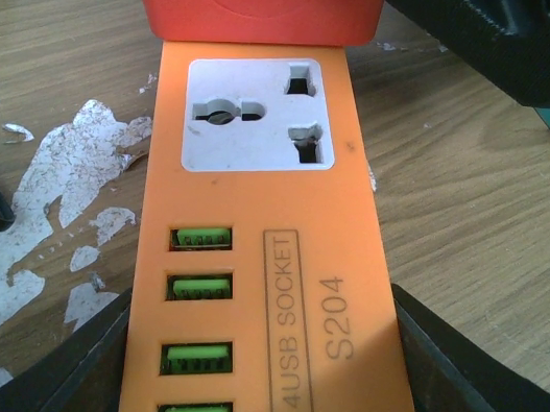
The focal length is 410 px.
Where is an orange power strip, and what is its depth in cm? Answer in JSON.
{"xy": [262, 303], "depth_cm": 7.9}
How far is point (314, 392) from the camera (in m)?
0.072
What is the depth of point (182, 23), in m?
0.101
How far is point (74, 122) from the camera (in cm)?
12.8
